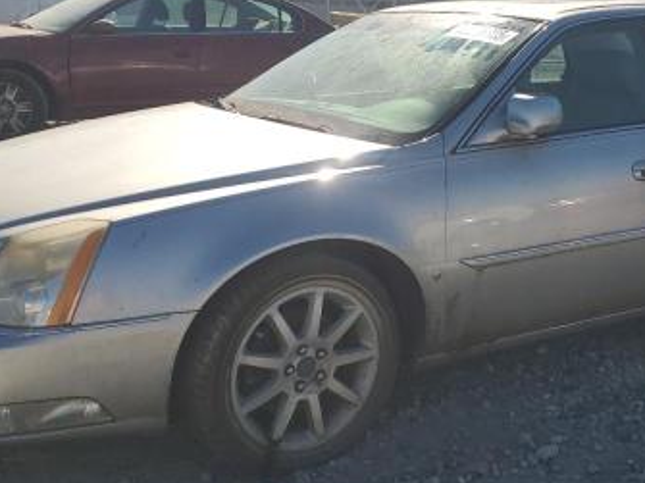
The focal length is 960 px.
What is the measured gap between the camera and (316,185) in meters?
3.15

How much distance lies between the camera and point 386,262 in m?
3.30

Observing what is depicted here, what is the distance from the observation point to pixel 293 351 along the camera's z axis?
317 cm

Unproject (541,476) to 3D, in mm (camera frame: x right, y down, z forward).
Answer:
(740, 792, 3201)

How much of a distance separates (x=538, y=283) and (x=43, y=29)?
6.71 metres

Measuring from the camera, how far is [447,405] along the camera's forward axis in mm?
3706

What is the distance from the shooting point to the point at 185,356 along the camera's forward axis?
304cm

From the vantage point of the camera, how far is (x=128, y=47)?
8.91m

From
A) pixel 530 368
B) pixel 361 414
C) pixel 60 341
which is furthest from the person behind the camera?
pixel 530 368

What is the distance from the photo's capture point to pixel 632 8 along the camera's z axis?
13.1 ft

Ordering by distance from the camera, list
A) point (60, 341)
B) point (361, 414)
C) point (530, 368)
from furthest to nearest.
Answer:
point (530, 368) > point (361, 414) > point (60, 341)

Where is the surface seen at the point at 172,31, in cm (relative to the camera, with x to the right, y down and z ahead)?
(-140, -198, 910)

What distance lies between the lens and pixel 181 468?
3254 mm

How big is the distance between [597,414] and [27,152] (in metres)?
2.38

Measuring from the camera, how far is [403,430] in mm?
3507

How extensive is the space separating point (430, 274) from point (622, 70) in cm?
134

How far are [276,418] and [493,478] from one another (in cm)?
75

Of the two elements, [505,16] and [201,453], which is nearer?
[201,453]

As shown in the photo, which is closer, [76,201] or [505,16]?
[76,201]

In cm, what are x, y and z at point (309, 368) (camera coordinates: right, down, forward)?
(-4, 42, 321)

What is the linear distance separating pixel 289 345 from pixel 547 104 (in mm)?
1252

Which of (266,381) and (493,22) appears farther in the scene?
(493,22)

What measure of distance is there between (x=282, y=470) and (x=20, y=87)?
21.3 ft
